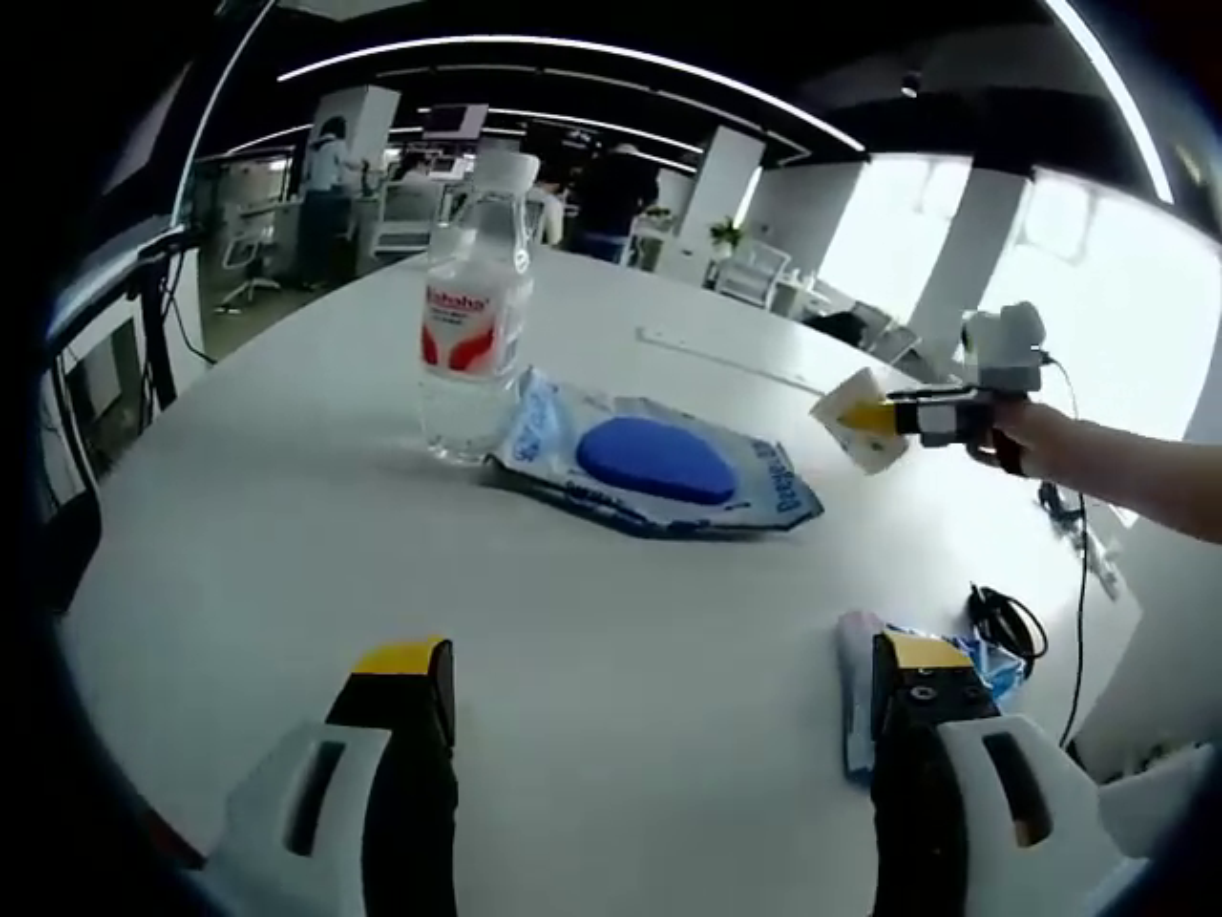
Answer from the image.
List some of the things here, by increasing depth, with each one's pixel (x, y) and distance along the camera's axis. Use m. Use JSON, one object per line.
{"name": "clear plastic water bottle", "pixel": [478, 295], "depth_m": 0.163}
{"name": "blue tissue packet", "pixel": [634, 465], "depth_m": 0.259}
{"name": "white office chair", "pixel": [407, 211], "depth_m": 1.903}
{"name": "computer monitor", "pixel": [445, 167], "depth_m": 2.199}
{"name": "white office chair", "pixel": [751, 276], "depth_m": 2.994}
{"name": "green potted plant", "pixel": [726, 234], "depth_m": 3.167}

